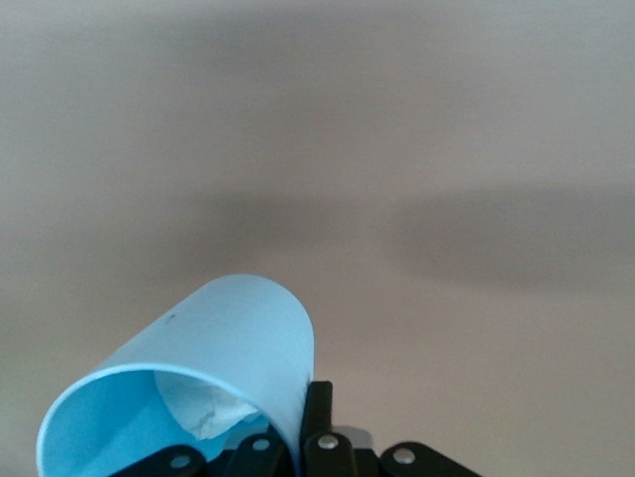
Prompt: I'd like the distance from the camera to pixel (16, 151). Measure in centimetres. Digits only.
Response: 32.1

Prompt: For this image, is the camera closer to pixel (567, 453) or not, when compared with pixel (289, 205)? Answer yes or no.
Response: no

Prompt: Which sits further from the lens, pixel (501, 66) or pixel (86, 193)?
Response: pixel (86, 193)

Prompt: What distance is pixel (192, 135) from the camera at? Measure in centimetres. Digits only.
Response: 29.1

